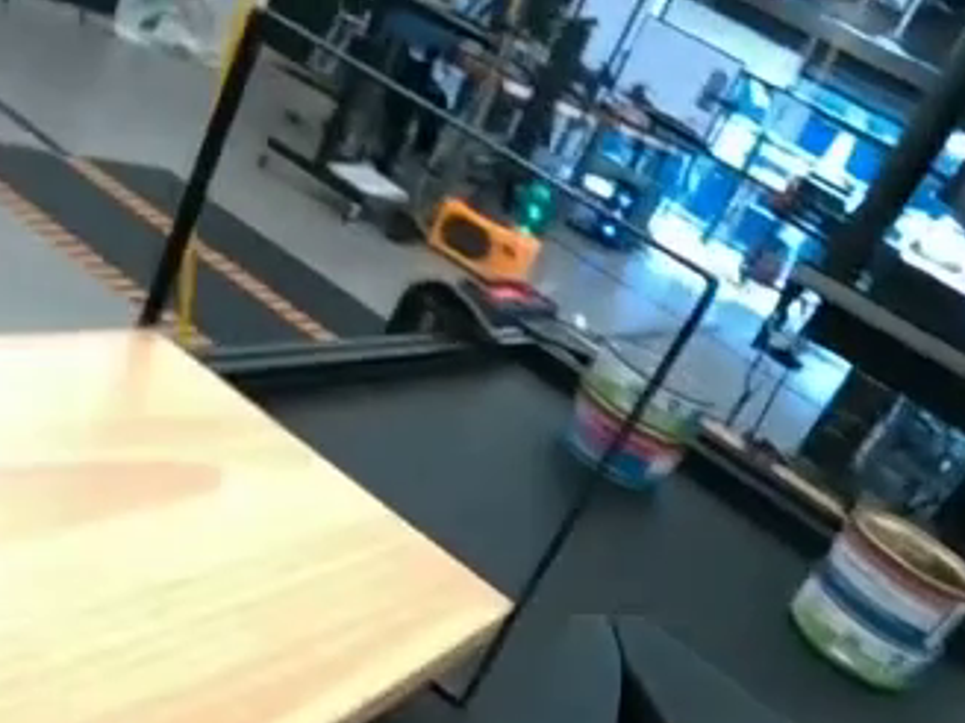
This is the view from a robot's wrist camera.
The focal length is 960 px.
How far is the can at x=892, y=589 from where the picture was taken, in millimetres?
~531 mm.
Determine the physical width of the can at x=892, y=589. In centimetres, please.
~8.0 cm.
